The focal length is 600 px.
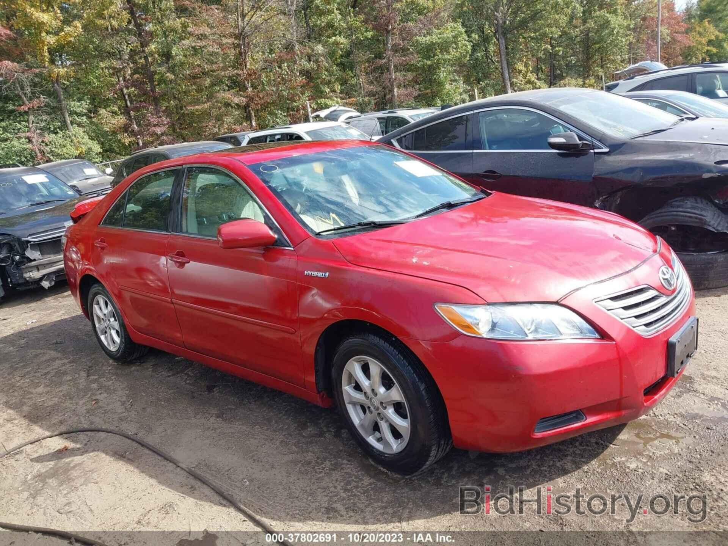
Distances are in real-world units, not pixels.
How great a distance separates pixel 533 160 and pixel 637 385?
335cm

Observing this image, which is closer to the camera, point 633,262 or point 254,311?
point 633,262

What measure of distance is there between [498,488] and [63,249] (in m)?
4.98

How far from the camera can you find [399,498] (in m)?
2.83

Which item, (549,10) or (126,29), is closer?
(126,29)

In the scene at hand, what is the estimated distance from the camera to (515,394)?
2.48 meters

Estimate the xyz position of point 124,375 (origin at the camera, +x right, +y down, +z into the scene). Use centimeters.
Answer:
(-193, 83, 485)

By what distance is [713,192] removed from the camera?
4707 millimetres

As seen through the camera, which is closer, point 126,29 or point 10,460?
point 10,460

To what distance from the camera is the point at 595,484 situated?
2742 millimetres

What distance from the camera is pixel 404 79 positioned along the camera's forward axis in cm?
3059

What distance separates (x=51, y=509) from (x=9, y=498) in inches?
13.8

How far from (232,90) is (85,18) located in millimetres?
5718

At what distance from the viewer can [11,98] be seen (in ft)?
84.9

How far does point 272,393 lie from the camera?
415 cm

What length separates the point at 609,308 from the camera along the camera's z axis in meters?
2.60

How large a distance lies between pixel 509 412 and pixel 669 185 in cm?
322

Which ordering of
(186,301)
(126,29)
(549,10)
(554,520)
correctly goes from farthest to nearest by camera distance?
1. (549,10)
2. (126,29)
3. (186,301)
4. (554,520)

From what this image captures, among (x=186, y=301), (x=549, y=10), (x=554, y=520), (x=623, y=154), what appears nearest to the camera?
(x=554, y=520)

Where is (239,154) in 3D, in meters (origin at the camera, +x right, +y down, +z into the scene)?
(-0.82, -0.78, 3.97)

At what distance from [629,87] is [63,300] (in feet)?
37.8

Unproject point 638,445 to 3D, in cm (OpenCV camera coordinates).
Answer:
(136, 85, 298)

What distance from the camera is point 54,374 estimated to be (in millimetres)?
5059
